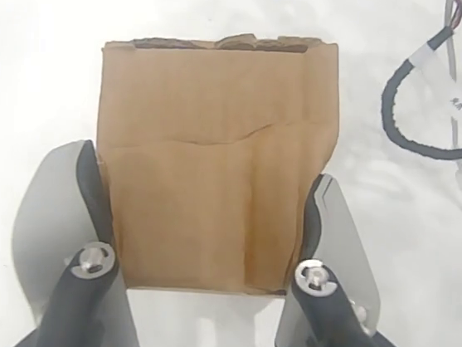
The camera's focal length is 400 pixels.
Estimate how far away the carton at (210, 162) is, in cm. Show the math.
True size ≈ 7.0 cm
Opposite edges: (97, 156), (323, 168)
Size in pixels = √((323 - 97)² + (168 - 156)²) = 226 px
Distance = focal length × true size / size in pixels = 400 × 7.0 / 226 = 12.4 cm
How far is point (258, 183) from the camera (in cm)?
12.1
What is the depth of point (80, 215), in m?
0.10
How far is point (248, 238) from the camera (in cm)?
12.2
